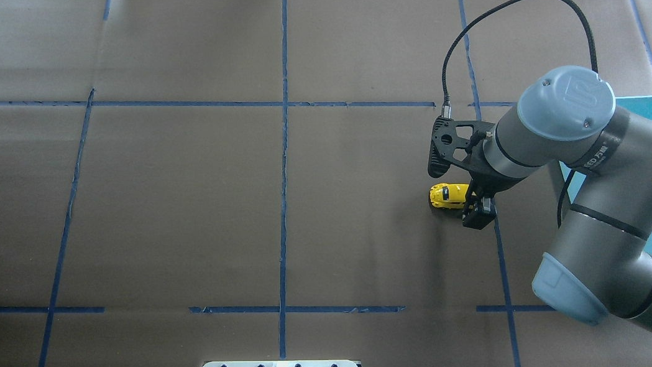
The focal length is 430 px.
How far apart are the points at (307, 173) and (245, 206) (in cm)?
13.7
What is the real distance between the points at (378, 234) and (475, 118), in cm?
32.4
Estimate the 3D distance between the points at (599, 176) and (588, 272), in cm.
10.0
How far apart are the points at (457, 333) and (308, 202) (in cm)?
34.1
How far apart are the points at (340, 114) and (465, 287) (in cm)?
39.9
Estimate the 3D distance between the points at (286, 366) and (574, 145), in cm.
53.2
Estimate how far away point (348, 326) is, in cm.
74.7
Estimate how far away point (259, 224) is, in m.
0.812
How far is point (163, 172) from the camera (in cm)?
84.8
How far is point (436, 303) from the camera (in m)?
0.762
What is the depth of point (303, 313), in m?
0.757
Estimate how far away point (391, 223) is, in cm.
81.3
